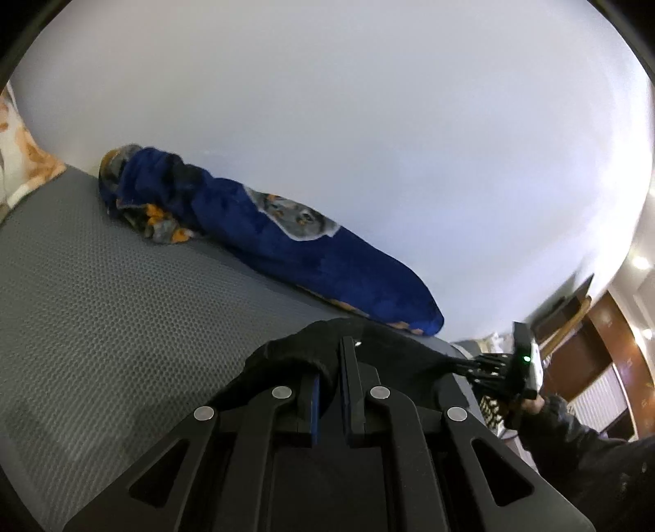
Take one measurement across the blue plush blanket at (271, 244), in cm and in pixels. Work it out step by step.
Physical size ≈ 11.0 cm
Edges: (261, 272), (289, 200)
Apparent size = sqrt((289 - 261)^2 + (272 - 200)^2) = 77 px
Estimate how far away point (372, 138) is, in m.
0.36
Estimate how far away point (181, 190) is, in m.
0.24
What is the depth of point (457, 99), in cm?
31.9
